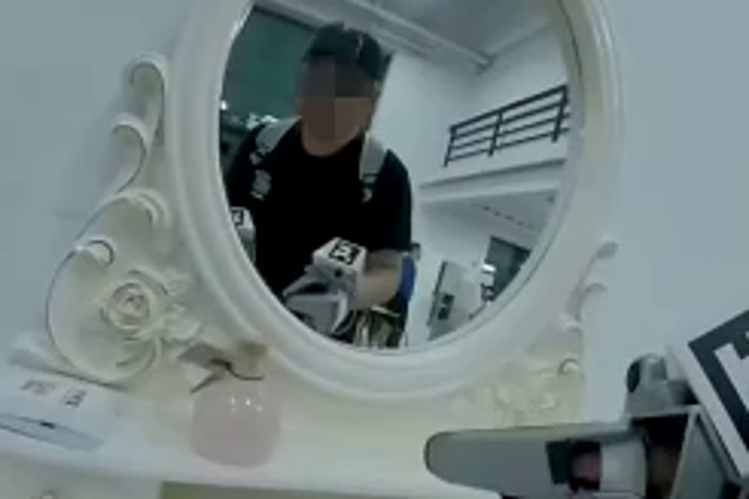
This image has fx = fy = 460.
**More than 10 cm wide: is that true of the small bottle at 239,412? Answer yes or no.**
no

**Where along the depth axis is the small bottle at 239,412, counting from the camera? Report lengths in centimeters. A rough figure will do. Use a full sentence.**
The estimated depth of the small bottle at 239,412 from the camera is 37 cm.

